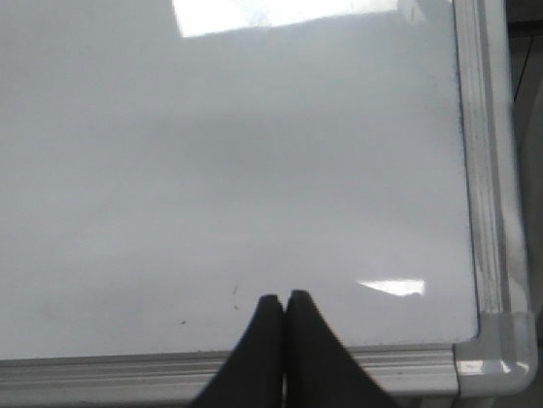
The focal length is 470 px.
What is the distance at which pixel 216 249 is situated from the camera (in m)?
0.201

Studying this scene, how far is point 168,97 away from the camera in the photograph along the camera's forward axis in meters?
0.207

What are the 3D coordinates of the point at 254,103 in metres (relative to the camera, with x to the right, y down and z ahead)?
(-0.007, -0.043, 0.205)

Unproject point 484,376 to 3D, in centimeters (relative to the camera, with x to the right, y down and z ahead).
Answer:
(8.3, 6.8, 18.6)

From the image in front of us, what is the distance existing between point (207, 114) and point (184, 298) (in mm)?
79

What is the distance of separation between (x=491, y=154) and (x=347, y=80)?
67mm

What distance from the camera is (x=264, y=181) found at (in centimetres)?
20.2

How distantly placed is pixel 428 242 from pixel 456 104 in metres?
0.060

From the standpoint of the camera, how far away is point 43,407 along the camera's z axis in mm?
193

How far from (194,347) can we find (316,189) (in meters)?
0.082

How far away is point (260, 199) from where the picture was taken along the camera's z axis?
202 mm

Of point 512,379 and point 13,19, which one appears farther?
point 13,19

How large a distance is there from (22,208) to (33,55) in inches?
2.58

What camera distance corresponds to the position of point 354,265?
0.643ft

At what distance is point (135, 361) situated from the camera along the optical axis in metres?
0.196

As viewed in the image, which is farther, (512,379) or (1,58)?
(1,58)

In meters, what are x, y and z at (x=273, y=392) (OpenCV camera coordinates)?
(0.000, 0.029, 0.074)

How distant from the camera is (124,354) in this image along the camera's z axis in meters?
0.197

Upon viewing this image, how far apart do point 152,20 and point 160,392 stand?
15.5 cm

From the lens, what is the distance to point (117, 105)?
0.207 m
